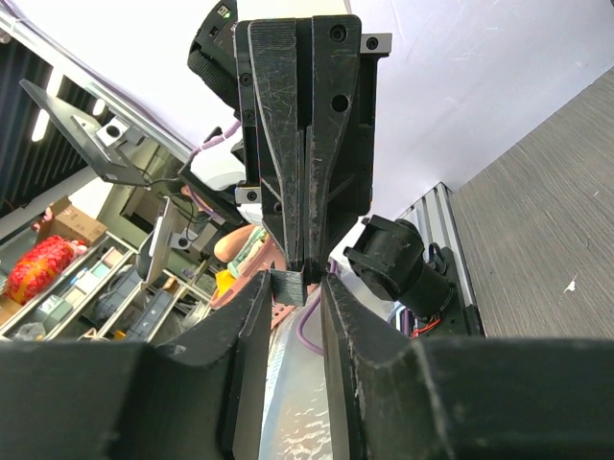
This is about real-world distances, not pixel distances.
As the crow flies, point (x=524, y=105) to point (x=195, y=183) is 55.1 cm.
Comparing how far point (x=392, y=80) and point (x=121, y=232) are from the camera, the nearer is point (x=392, y=80).
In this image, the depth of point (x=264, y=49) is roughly 17.1 cm.
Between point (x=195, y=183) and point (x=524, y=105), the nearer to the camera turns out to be point (x=195, y=183).
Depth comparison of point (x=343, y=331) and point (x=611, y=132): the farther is point (x=611, y=132).
